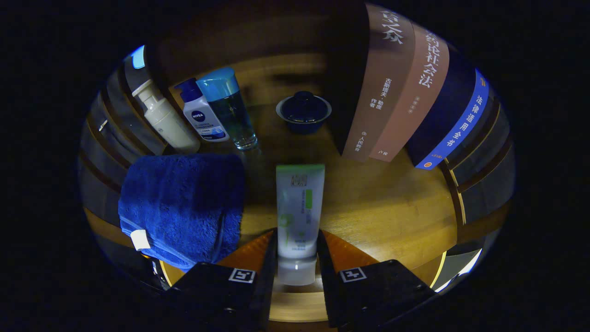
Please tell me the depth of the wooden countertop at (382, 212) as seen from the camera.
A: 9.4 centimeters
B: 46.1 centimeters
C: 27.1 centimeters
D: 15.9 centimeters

D

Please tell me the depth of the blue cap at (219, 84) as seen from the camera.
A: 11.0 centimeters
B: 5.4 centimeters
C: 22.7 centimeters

A

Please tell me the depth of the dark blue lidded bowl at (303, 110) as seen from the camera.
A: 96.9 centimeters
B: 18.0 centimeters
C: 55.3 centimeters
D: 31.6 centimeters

B

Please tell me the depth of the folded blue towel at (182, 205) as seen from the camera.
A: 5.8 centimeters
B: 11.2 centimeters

B

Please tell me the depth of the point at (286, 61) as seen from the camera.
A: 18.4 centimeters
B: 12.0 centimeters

A

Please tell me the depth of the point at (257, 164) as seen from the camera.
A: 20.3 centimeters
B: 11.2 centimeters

A

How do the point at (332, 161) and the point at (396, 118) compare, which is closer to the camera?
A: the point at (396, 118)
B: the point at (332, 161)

A

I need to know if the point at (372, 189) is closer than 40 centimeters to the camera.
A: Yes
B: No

A

